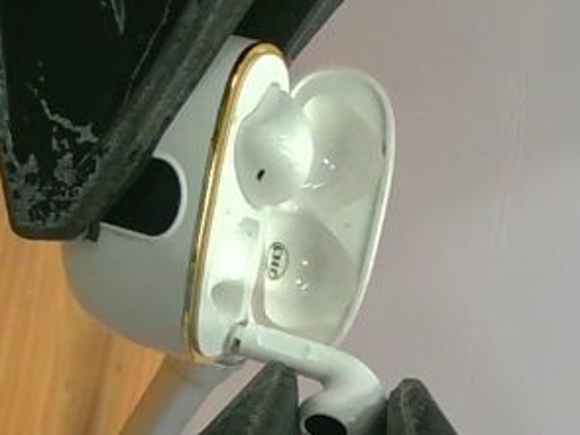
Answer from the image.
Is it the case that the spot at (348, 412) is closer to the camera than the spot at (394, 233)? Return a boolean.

True

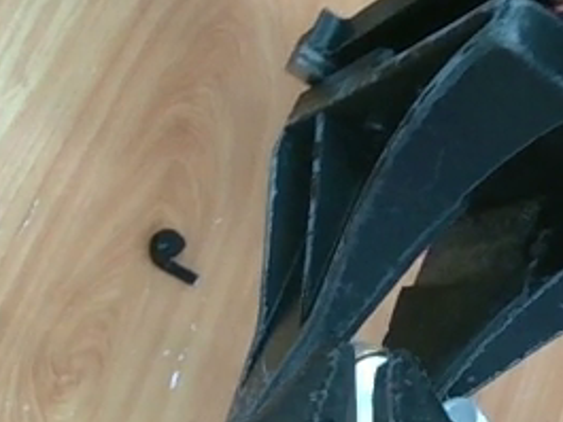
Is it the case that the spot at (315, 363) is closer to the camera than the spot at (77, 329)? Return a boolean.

True

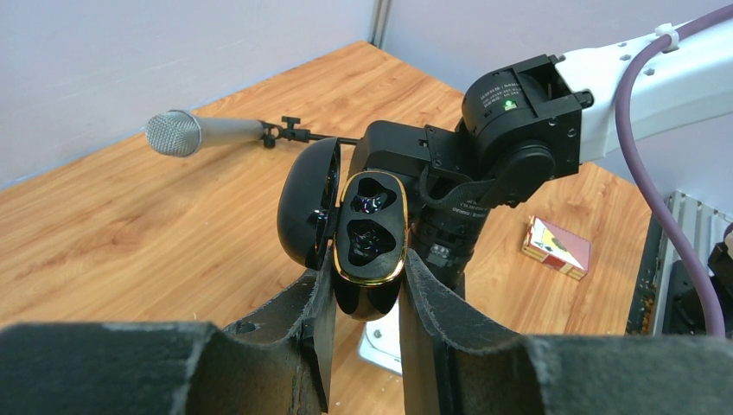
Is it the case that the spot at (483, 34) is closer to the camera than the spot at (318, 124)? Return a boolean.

False

